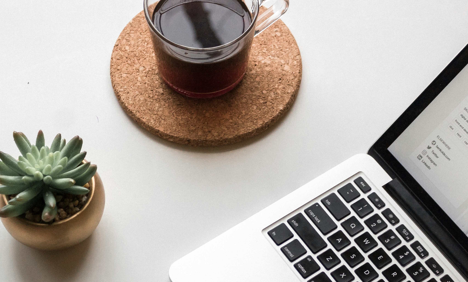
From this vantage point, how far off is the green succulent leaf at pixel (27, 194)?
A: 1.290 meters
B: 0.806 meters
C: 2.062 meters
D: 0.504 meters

D

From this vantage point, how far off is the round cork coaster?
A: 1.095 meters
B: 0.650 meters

B

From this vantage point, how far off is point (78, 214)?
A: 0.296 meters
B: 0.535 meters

B

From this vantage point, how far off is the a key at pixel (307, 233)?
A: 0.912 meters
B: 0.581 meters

B

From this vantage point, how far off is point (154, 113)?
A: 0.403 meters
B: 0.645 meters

B

